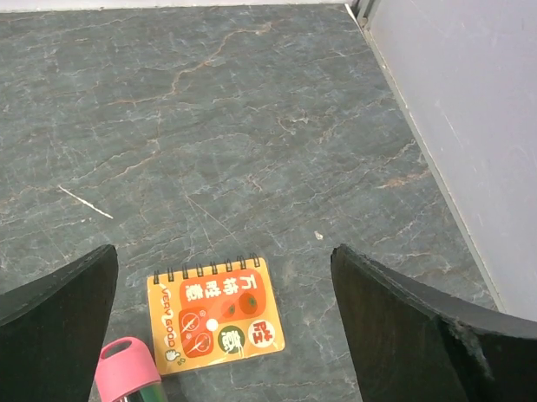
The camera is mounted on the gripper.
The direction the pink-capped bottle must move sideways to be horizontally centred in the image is right.
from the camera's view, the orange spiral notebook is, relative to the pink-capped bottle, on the right.
